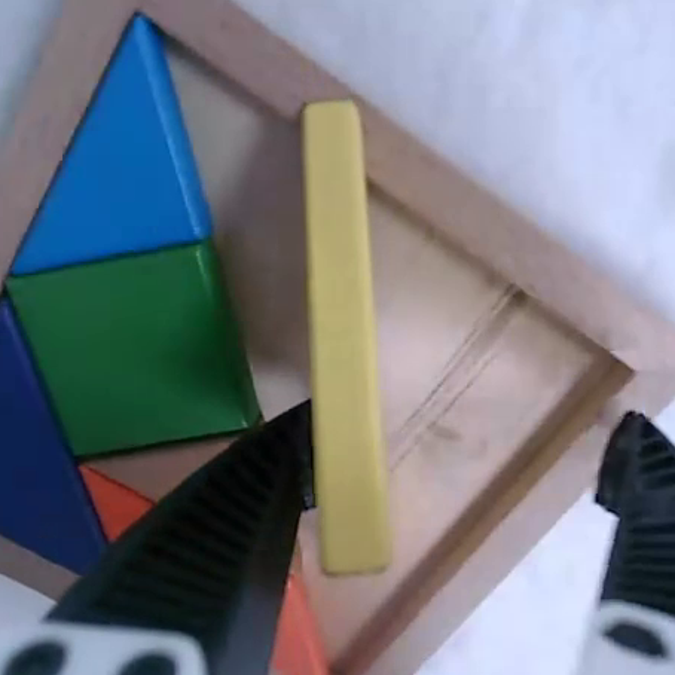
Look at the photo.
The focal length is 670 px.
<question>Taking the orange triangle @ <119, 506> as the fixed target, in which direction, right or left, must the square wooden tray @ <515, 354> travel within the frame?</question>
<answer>left</answer>
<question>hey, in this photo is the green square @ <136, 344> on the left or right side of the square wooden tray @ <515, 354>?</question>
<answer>left</answer>
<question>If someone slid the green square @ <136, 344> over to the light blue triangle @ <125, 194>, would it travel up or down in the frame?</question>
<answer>up</answer>
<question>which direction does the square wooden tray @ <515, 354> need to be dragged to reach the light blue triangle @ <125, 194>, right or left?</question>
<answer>left</answer>
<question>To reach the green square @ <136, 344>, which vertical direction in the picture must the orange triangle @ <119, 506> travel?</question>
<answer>up</answer>
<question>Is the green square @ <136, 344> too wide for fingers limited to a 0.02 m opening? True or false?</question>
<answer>true</answer>
